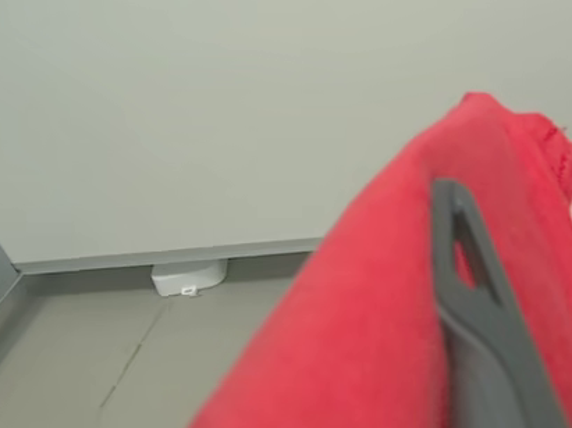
[request] please estimate depth for point (92, 266)
[reply] 95.8 centimetres
[request] Which one is more distant from the lens: point (0, 342) or point (78, 100)?
[reply] Point (0, 342)
[request] What's the depth to point (152, 109)?
[reply] 76.7 centimetres
[request] Judge whether point (159, 200) lies more than 39 centimetres away from the camera.
[reply] Yes
[request] Out of point (220, 28) and point (146, 209), which one is the farther away?
[reply] Point (146, 209)
[request] Point (0, 342) is how far from point (220, 28)?
[reply] 55.6 centimetres
[request] Could you tell me how far apart point (92, 266) and point (78, 100) really are?
[reply] 25.9 centimetres
